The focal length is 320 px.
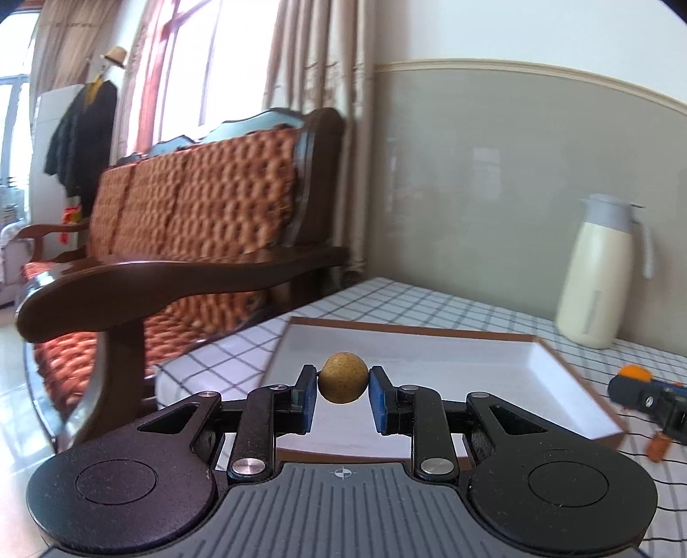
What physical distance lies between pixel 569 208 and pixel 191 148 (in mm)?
1103

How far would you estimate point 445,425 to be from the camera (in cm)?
7.8

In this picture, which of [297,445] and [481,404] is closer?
[481,404]

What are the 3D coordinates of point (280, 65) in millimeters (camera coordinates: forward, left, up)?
(723, 178, 656)

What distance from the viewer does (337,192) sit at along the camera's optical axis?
0.76 meters

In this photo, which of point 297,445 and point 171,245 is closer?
point 297,445

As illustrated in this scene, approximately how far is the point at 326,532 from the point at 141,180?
1.42 metres

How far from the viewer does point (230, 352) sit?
374mm

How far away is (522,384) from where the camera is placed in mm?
340

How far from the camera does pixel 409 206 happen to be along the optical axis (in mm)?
735

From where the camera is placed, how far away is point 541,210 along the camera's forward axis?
1.875ft

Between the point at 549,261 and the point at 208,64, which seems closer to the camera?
the point at 549,261

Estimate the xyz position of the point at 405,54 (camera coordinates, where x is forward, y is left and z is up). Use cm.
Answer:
(64.9, -16.3, 63.3)

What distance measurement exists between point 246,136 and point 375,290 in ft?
1.72

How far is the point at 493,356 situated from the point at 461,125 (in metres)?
0.53

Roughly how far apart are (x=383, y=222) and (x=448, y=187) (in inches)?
7.36

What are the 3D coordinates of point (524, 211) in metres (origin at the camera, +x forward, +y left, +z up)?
(0.594, -0.388, 0.184)

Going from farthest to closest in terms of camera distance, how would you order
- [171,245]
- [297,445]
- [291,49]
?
[171,245] > [291,49] > [297,445]

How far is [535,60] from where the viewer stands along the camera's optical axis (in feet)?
1.58

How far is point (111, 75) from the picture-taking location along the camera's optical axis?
4.539 ft

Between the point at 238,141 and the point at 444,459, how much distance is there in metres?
0.88

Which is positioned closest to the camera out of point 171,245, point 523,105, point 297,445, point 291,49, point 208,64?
point 297,445

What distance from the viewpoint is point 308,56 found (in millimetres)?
687
